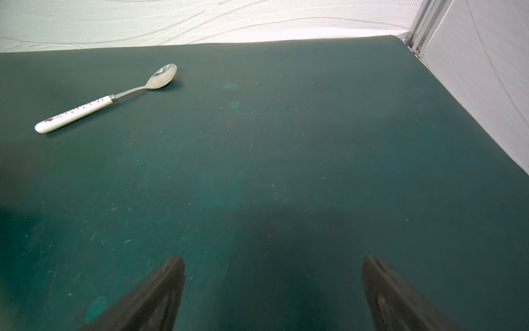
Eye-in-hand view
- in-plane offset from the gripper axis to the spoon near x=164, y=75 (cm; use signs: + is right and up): (-17.0, 7.3)
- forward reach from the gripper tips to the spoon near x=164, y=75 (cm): 25.6
